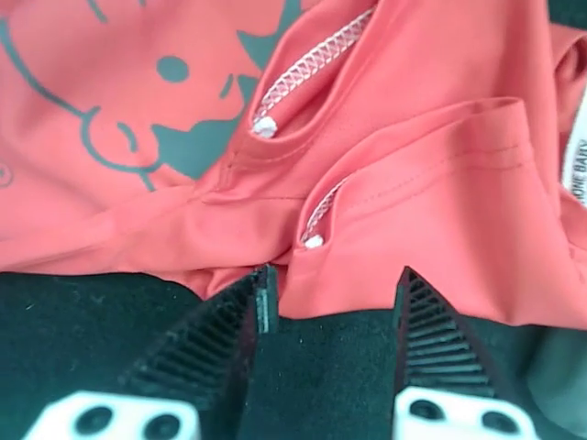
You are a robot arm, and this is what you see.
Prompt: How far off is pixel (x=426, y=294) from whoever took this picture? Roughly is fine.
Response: Pixel (x=426, y=294) appears at a camera distance of 5 inches.

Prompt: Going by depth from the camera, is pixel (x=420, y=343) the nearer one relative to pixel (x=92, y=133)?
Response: Yes

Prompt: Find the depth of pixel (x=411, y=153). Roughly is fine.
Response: Pixel (x=411, y=153) is at a depth of 6 inches.

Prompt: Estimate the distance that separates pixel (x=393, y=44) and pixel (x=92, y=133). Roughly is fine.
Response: distance from pixel (x=393, y=44) to pixel (x=92, y=133) is roughly 4 inches

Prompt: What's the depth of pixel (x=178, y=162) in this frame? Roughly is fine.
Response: In camera coordinates, pixel (x=178, y=162) has a depth of 6 inches.

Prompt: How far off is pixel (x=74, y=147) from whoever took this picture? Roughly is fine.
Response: In camera coordinates, pixel (x=74, y=147) has a depth of 6 inches.

